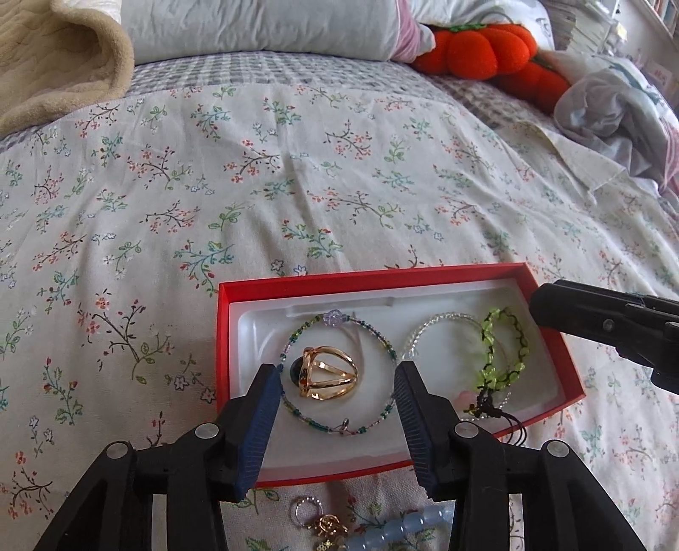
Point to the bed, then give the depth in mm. 296,182, 282 mm
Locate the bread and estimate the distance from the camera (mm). I can't tell, because I don't see any bread.
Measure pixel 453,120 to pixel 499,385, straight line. 372 mm
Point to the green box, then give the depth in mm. I can't answer that: there isn't a green box in the photo.
